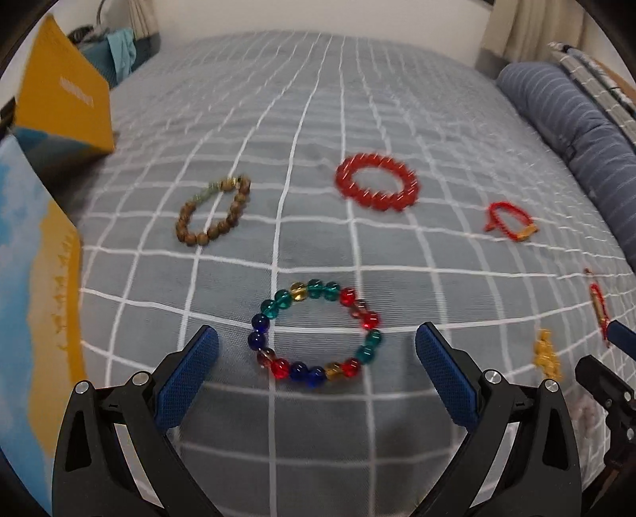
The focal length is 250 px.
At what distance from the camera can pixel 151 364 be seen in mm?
101

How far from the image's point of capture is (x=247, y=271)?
0.453 feet

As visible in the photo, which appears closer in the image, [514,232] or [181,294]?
[181,294]

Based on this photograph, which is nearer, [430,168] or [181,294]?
[181,294]

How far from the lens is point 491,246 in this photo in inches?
6.32

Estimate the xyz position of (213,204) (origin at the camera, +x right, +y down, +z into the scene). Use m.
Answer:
(-0.075, -0.042, 0.165)

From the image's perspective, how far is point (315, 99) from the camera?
314 millimetres

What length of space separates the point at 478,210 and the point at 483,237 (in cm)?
3.7

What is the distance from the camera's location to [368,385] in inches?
4.33

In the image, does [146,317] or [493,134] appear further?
[493,134]

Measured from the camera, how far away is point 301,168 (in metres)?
0.197

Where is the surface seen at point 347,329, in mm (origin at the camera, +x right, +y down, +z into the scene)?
(16, 36, 125)

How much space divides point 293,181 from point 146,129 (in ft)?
0.927

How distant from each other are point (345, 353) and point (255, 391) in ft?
0.162

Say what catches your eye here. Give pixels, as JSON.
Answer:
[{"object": "red cord bracelet", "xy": [511, 221]}, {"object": "red bead bracelet", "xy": [377, 187]}, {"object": "brown wooden-bead bracelet", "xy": [213, 211]}, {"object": "open blue-and-orange cardboard box", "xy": [36, 255]}, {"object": "multicoloured glass-bead bracelet", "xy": [316, 332]}]

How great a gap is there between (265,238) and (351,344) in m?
0.083

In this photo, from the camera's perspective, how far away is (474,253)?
15.4cm

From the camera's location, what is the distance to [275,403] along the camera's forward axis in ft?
0.338
